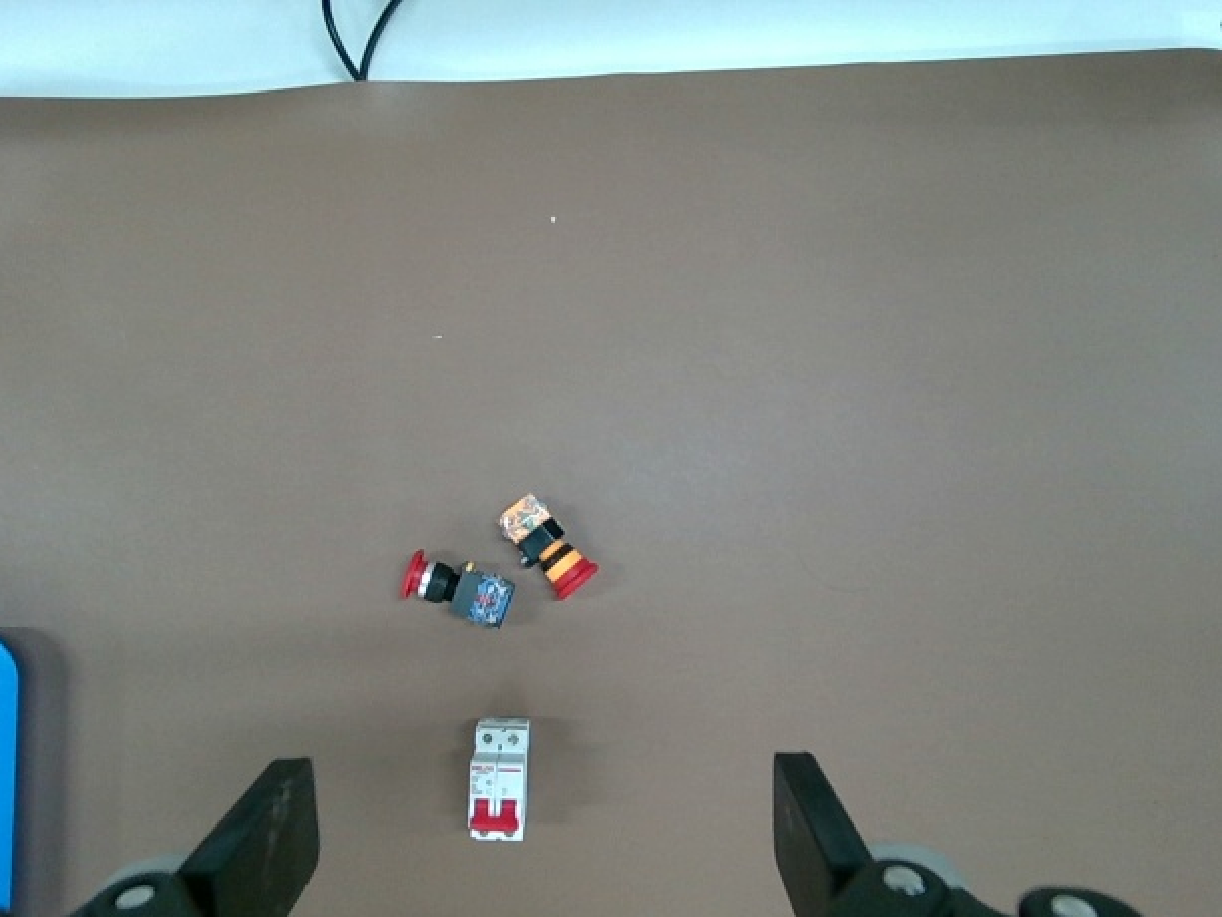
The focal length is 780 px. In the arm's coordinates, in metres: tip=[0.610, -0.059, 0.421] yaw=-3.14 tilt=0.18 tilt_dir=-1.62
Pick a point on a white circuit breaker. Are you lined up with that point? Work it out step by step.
White circuit breaker: pixel (499, 765)
Going straight down, the gripper lands at: (571, 603)
Offset right in the picture: about -0.049 m
Offset up in the picture: about -0.103 m
Picture right, in the arm's axes = (cos(yaw), sin(yaw)) = (cos(-3.14), sin(-3.14)) = (-1.000, -0.002)
Picture up, in the arm's axes = (-sin(yaw), cos(yaw)) = (0.002, -1.000)
Move = offset right * picture right + offset up * picture up = -0.049 * (-1.000, -0.002) + (-0.103) * (0.002, -1.000) = (0.049, 0.103) m
New position = tip + move = (0.610, -0.059) + (0.049, 0.103) = (0.659, 0.044) m
Distance to move = sqrt(0.049^2 + 0.103^2) = 0.114 m
Lined up (within 0.02 m)? 0.114 >= 0.02, so no
